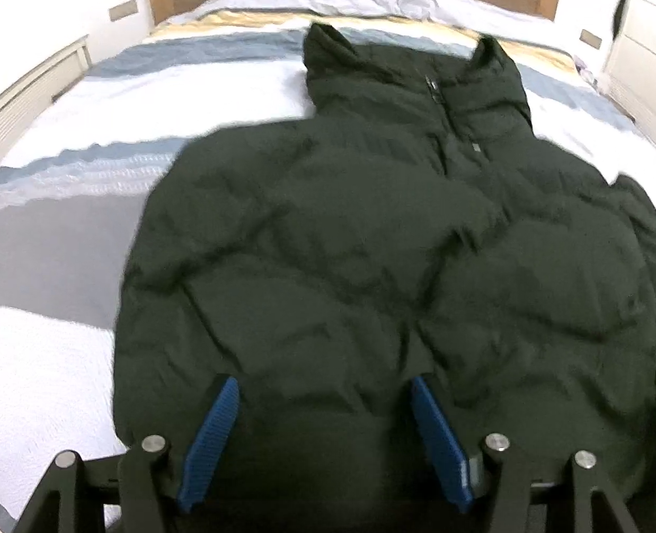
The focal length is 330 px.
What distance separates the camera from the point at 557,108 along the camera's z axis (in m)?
0.507

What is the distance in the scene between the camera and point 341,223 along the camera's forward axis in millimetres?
168

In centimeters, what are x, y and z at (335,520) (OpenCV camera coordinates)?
(0.3, 8.0, 8.0)

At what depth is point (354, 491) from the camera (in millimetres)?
87

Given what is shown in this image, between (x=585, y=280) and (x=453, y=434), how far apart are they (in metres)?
0.129

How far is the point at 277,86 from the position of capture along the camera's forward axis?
0.459 metres

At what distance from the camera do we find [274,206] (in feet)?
0.582

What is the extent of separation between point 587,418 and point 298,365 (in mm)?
135

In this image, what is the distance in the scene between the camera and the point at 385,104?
0.318 metres

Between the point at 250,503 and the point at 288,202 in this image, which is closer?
the point at 250,503

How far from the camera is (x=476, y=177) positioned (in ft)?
0.871

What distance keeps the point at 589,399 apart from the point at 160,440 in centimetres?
16.9

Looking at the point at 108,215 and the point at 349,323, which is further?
the point at 108,215

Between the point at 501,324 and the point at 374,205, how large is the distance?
0.090 m

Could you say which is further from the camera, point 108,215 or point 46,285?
point 108,215

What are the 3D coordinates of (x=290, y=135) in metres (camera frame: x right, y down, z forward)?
(-0.027, -0.094, 0.219)

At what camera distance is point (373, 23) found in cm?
79.5

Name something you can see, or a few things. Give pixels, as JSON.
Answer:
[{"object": "striped bed", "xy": [28, 264]}]
